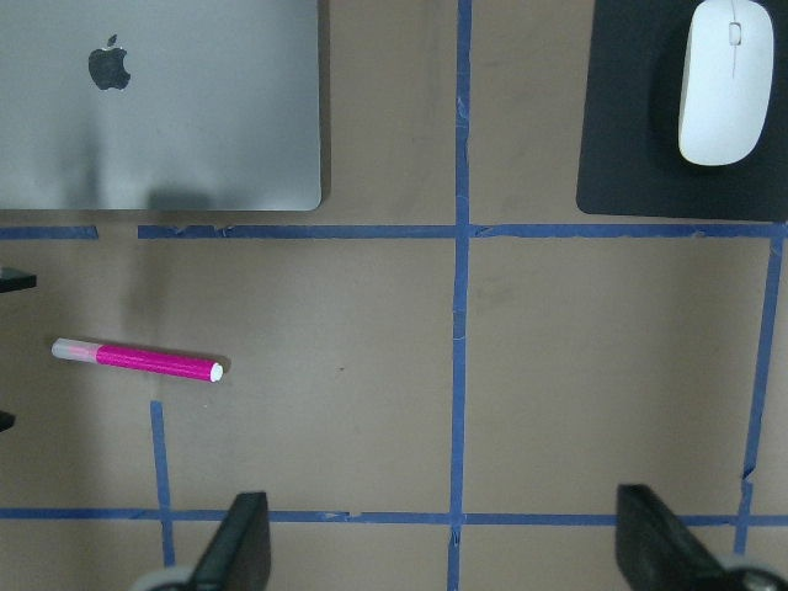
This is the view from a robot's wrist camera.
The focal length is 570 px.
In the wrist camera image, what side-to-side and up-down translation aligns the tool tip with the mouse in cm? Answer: Right: 21.6cm, up: 19.4cm.
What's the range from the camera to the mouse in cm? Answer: 39.1cm.
